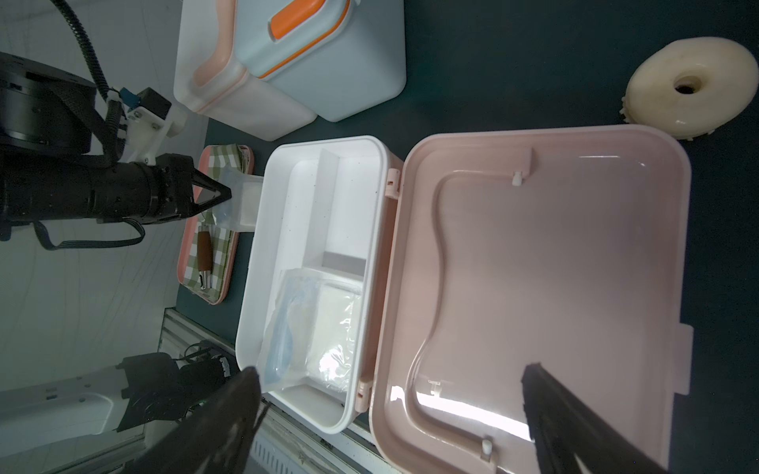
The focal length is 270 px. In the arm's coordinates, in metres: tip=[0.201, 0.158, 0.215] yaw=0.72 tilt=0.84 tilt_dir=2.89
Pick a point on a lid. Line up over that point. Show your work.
Lid: at (539, 241)
Where the gripper would land: (471, 339)
Offset right in the picture ≈ 0.047 m
Offset up in the picture ≈ 0.063 m
Picture right, in the arm's axes = (cos(yaw), sin(yaw)) = (cos(0.72), sin(0.72)) = (0.752, 0.659)
Picture up, in the arm's axes = (-sin(yaw), cos(yaw)) = (-0.659, 0.752)
Move = offset right * picture right + offset up * picture up = 0.047 * (0.752, 0.659) + 0.063 * (-0.659, 0.752) = (-0.006, 0.078) m
Goal = tip + move = (0.201, 0.158) + (-0.006, 0.078) = (0.195, 0.236) m
Distance to move = sqrt((-0.006)^2 + 0.078^2) = 0.078 m
Lined up already (within 0.02 m)? 0.078 >= 0.02, so no
